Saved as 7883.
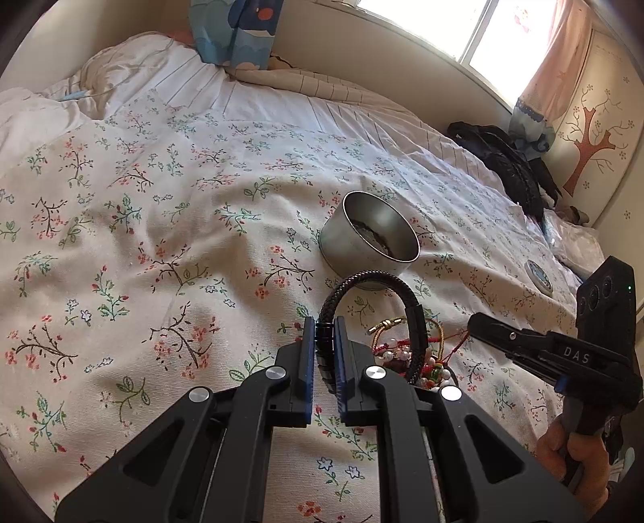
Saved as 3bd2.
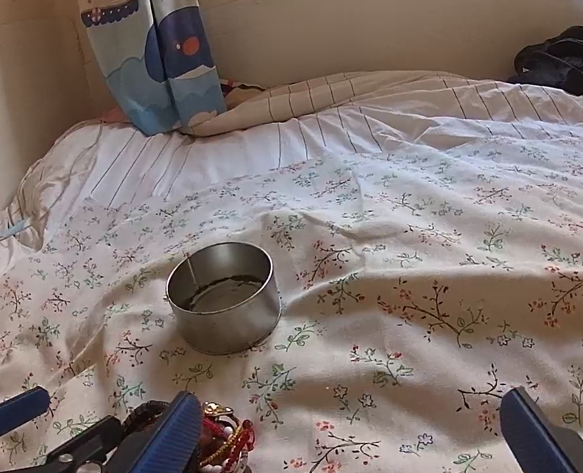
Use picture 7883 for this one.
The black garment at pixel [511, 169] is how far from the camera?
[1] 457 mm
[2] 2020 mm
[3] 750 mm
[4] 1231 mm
3
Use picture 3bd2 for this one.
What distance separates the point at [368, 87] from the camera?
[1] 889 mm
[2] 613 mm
1
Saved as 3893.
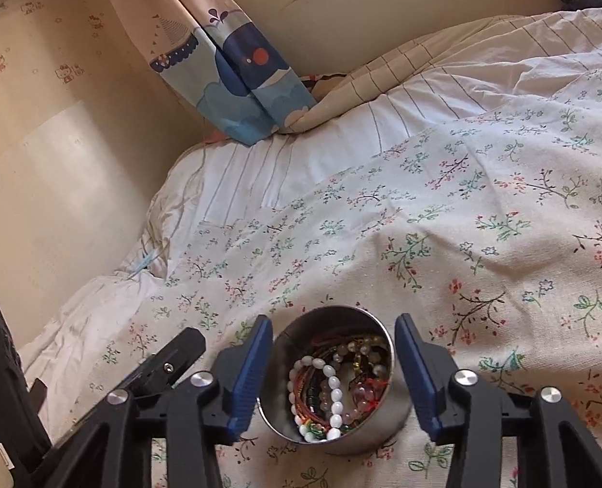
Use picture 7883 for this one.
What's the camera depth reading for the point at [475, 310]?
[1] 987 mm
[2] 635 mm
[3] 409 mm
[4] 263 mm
4
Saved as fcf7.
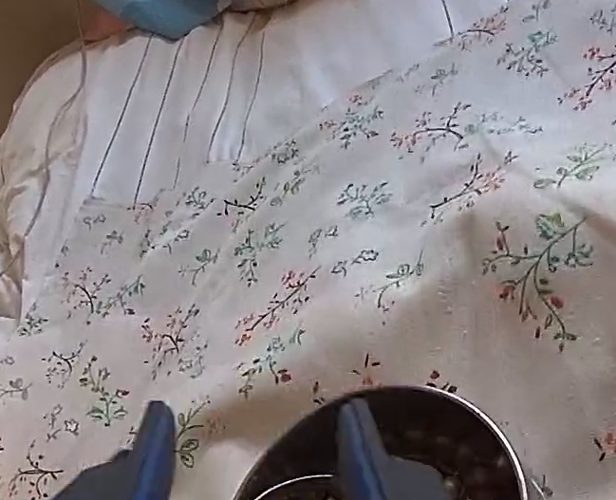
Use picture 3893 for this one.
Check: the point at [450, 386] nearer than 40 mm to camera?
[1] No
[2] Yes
1
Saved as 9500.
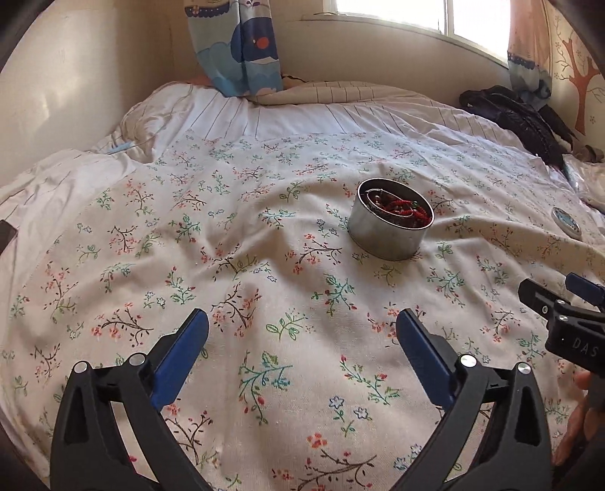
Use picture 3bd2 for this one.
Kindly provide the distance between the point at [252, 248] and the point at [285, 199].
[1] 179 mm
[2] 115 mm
1
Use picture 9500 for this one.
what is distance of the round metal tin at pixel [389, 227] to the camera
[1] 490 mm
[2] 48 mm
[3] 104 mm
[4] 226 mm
4
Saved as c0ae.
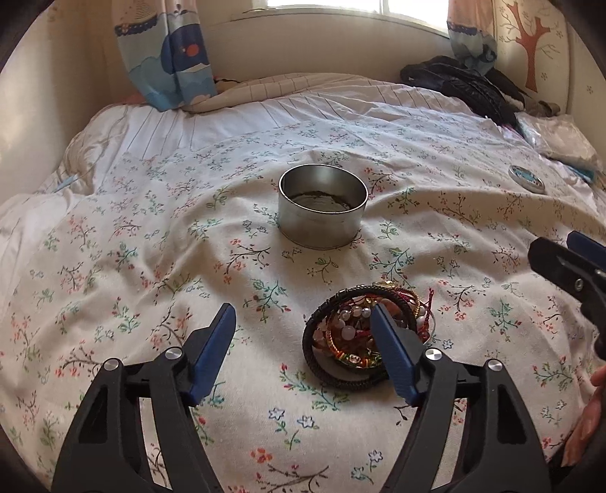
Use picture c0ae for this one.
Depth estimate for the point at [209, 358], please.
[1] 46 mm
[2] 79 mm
2
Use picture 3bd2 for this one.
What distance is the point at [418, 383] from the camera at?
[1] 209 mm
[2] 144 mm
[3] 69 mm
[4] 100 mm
1
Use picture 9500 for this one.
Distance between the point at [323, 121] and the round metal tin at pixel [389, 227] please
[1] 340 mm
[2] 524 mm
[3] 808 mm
2
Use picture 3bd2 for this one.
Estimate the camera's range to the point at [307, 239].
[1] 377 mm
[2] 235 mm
1
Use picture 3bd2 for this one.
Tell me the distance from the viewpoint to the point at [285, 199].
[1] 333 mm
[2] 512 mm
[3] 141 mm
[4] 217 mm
2
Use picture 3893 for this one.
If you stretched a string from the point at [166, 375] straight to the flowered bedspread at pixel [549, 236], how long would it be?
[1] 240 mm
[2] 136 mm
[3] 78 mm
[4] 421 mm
1
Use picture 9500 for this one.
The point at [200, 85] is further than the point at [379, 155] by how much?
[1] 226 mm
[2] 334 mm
1
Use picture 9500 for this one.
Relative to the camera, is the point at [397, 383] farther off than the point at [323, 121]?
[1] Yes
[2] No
2
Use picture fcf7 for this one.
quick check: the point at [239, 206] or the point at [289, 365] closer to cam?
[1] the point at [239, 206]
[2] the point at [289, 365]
2
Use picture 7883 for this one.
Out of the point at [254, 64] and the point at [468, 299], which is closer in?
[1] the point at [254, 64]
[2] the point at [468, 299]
2
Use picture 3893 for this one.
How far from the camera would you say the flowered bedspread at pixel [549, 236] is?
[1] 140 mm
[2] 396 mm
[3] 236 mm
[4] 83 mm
1
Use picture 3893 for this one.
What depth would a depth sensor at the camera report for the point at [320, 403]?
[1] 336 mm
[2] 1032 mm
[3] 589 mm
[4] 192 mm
4
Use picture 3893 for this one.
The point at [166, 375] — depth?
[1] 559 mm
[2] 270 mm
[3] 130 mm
3
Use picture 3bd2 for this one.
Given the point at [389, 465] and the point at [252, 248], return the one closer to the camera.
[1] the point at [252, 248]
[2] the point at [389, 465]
2
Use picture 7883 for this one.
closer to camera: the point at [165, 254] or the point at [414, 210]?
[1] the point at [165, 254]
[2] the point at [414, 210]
1
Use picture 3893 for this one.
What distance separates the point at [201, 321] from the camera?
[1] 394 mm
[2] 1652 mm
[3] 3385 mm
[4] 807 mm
1
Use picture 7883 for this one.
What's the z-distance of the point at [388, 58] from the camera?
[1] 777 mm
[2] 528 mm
1
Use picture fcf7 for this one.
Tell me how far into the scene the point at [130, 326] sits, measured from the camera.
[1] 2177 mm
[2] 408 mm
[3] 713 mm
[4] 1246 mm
2
